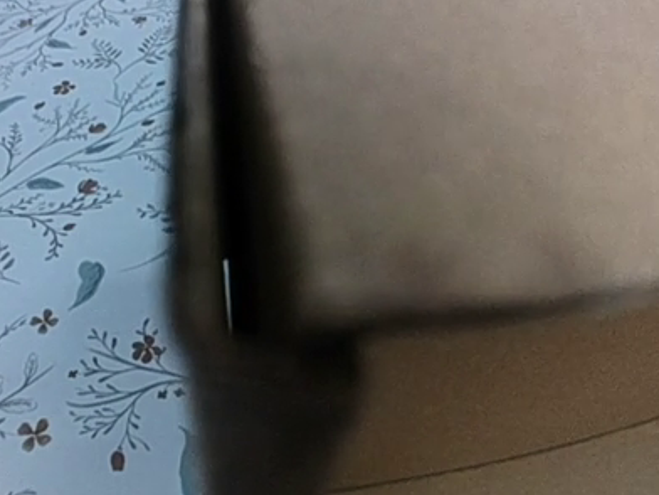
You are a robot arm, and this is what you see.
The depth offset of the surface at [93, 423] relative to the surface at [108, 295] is -4.1 centimetres.
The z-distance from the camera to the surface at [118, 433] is 19.9 centimetres.
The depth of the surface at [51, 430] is 19.6 centimetres.
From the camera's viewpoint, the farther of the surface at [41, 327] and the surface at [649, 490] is the surface at [41, 327].
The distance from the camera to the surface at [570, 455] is 19.0 centimetres.
